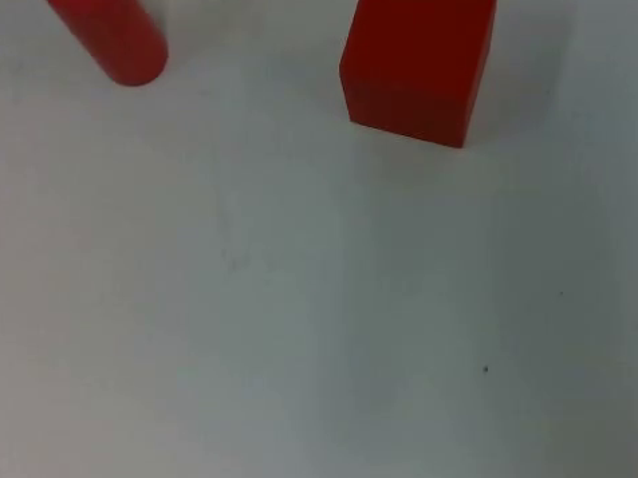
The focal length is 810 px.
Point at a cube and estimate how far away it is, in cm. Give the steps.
Location: (417, 48)
Endpoints: (348, 39), (482, 71)
Span in the image = √((482 - 348)² + (71 - 39)²) = 138 px
Real span ≈ 5.1 cm
Depth = focal length × real span / span in the image = 810 × 5.1 / 138 = 29.9 cm
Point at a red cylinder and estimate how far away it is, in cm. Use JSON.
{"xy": [110, 22], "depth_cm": 30.7}
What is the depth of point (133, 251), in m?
0.34
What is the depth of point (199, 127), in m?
0.35
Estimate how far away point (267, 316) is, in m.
0.34
